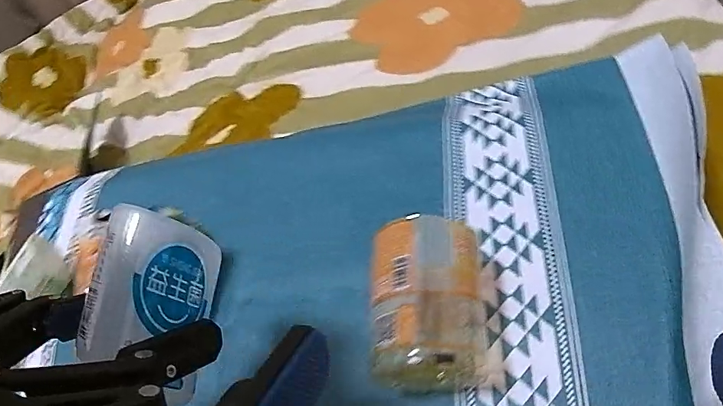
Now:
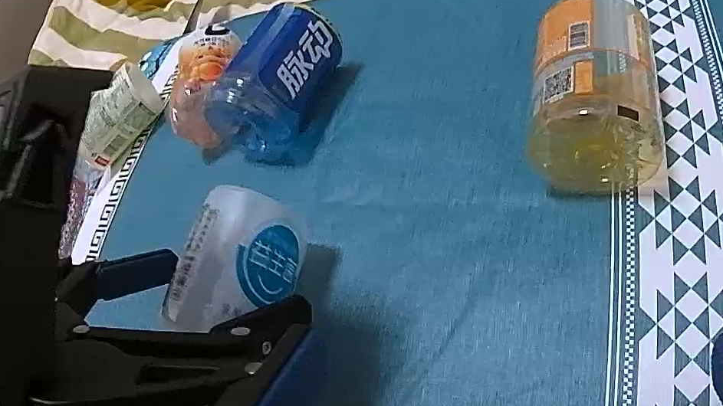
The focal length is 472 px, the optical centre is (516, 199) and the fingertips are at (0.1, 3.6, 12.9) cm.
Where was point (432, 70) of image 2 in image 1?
[294, 262]
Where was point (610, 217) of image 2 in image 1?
out of view
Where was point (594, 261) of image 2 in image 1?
out of view
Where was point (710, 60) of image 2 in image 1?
[545, 235]
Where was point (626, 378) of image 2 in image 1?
out of view
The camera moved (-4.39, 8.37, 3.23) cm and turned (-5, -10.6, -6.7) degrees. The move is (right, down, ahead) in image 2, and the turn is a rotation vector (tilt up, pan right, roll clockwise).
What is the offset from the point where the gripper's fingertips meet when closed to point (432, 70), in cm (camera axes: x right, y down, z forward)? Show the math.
Match in image 1: (294, 262)
Lens distortion: too large to triangulate
Depth by eye ~ 28.9 cm
Right of the camera ~ -5.4 cm
Down from the camera ~ -8.3 cm
Offset = (right, down, depth) - fingertips = (-5.4, -8.3, 28.9) - (0.1, 3.6, 12.9) = (-5.5, -11.9, 16.0) cm
Is that point where the fingertips would close? no
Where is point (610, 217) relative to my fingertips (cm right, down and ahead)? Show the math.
Match in image 1: out of view, so can't triangulate
Depth by eye ~ 21.5 cm
Right of the camera = (x - centre x) * depth / focal length = (610 - 516) * 21.5 / 472 = 4.3 cm
Down from the camera = (y - centre y) * depth / focal length = (217 - 199) * 21.5 / 472 = 0.8 cm
Offset = (right, down, depth) - fingertips = (4.3, 0.8, 21.5) - (0.1, 3.6, 12.9) = (4.2, -2.8, 8.6) cm
Is that point where the fingertips would close? no
